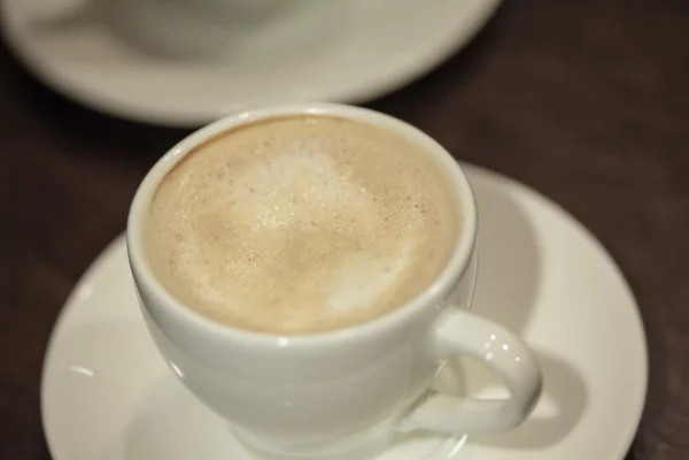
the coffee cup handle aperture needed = 2.8 cm.
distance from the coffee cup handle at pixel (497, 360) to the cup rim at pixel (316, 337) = 4.2 cm.
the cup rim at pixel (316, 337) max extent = 8.5 cm.
